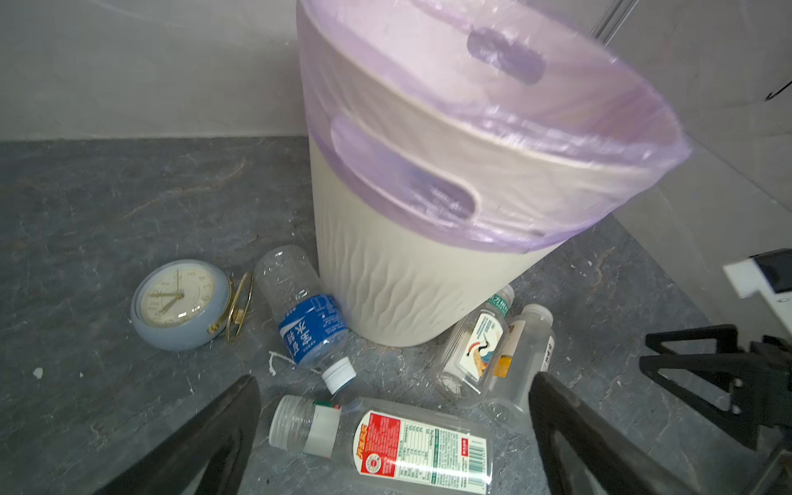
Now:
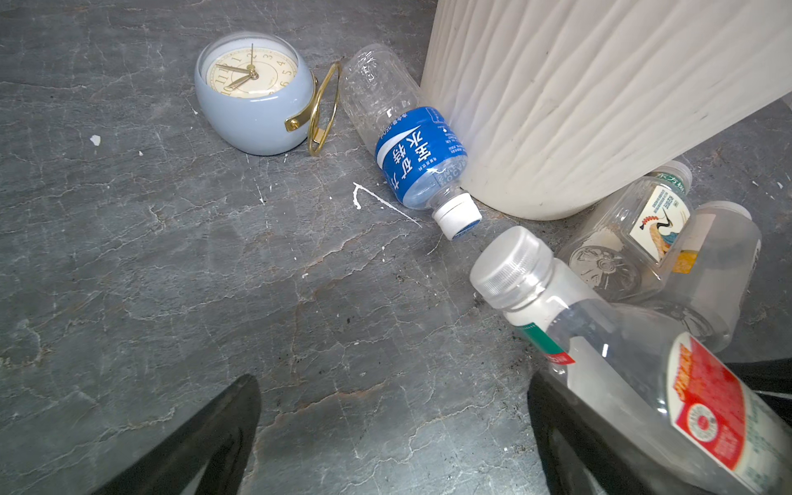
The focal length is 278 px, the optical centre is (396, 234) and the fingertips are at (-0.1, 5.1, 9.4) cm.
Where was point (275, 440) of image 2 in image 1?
out of view
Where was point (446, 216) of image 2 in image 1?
[330, 377]
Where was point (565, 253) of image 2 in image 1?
[433, 371]
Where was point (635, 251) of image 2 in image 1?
[464, 374]
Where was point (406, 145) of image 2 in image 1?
[295, 332]
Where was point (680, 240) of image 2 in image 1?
[497, 354]
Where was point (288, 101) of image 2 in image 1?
[208, 312]
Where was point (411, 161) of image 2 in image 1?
[298, 344]
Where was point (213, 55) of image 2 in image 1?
[146, 286]
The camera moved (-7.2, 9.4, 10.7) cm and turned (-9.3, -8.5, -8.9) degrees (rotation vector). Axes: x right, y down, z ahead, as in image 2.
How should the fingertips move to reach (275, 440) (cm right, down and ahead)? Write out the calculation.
Match in image 1: out of view, so can't triangulate
Depth ≈ 16.3 cm
Right of the camera ≈ -7.1 cm
Down from the camera ≈ 11.3 cm
From the fingertips = (right, down, depth) − fingertips = (-7.1, 11.3, 16.3) − (-0.1, 5.1, 9.4) = (-7.0, 6.2, 6.9) cm
If I closed now, would that point be between the fingertips? no
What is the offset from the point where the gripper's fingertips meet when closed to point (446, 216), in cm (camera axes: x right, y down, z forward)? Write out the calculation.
Match in image 1: (330, 377)
Lens distortion: small, but non-square pixels can throw off triangulation
Depth ≈ 19.7 cm
Right of the camera = (x − centre x) × depth ÷ focal length = (446 − 396) × 19.7 ÷ 278 = 3.5 cm
Down from the camera = (y − centre y) × depth ÷ focal length = (216 − 234) × 19.7 ÷ 278 = -1.3 cm
From the fingertips = (right, down, depth) − fingertips = (3.5, -1.3, 19.7) − (-0.1, 5.1, 9.4) = (3.6, -6.4, 10.3) cm
If I closed now, would that point be between the fingertips? no
